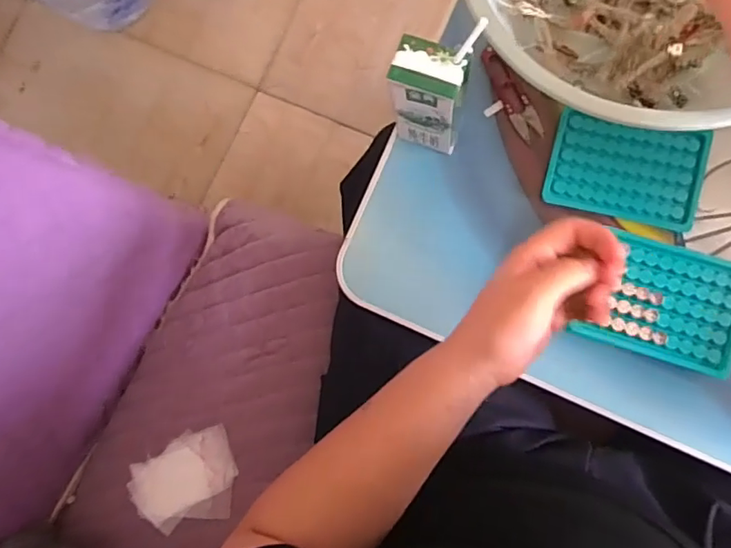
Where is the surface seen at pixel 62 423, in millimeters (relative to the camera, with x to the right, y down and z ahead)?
(-308, 152, 554)

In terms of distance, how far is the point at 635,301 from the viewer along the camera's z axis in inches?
18.26

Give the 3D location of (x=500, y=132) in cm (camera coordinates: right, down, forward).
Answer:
(12.9, -13.6, 52.6)

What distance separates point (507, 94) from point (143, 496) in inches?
21.89

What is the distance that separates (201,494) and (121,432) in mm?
118

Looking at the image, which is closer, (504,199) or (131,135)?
(504,199)

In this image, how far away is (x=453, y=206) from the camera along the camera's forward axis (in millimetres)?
522

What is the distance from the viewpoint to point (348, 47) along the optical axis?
105.3 cm

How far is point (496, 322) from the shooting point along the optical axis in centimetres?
33.8

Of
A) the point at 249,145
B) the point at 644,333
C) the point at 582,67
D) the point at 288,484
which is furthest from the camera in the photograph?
the point at 249,145

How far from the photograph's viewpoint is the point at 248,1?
118.1 cm

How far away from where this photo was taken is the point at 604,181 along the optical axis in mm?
500

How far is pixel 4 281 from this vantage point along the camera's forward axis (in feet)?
1.487

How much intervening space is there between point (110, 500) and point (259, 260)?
0.984 feet

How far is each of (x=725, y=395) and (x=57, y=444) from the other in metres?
0.646

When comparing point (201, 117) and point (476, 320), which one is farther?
point (201, 117)

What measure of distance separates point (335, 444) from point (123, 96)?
1.015 meters

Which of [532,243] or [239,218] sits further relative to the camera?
[239,218]

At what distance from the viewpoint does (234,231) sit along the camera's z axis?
63.7 cm

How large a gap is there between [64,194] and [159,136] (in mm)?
696

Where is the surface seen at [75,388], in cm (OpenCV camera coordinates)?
(-29.4, 11.6, 55.4)

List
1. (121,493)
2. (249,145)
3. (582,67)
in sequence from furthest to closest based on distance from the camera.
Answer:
(249,145) → (121,493) → (582,67)

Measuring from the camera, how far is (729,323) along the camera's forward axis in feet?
1.499
